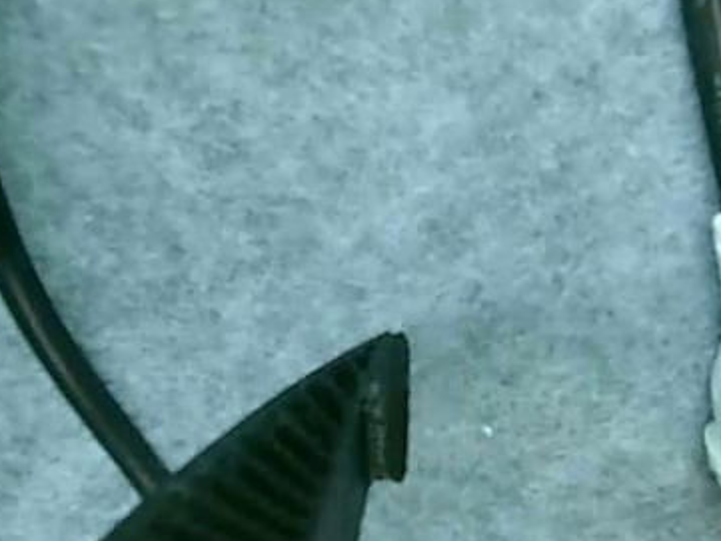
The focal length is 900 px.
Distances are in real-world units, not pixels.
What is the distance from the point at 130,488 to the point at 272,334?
0.125 ft

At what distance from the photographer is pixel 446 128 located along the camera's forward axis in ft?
0.39

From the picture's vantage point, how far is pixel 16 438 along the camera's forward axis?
0.15m

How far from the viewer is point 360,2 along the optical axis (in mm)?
114

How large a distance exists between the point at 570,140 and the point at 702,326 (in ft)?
0.11

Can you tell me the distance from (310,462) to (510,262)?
0.140 feet

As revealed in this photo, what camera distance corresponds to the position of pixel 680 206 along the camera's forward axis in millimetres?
120

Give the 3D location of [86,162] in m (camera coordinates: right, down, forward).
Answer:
(-0.037, -0.015, 0.129)

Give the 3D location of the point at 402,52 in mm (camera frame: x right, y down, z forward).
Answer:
(5, -28, 116)

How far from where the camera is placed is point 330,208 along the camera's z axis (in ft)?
0.42

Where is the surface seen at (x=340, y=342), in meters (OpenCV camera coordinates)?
(-0.003, 0.011, 0.136)

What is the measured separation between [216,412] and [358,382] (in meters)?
0.04

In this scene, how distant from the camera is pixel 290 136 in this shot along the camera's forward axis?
0.12m

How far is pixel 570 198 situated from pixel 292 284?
0.04 meters

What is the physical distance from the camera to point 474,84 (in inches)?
4.58

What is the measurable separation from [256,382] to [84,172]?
0.04 metres

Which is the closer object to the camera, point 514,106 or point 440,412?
point 514,106

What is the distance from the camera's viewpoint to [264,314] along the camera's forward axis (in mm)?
136

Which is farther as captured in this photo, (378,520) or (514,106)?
(378,520)

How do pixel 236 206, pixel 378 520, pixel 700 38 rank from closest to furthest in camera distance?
pixel 700 38, pixel 236 206, pixel 378 520

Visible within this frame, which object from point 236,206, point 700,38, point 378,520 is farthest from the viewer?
point 378,520

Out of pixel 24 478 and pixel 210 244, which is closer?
pixel 210 244

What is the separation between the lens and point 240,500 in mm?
96
